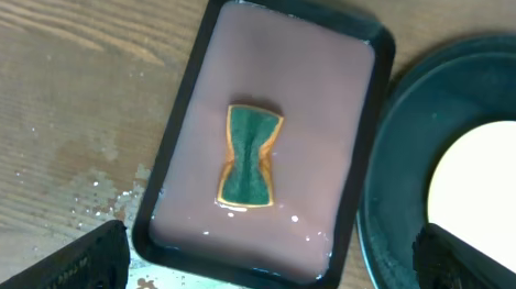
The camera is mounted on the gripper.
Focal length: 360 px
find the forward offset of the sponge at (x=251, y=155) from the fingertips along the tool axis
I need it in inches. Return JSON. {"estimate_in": 8.4}
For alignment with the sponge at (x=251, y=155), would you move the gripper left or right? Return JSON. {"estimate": "left"}
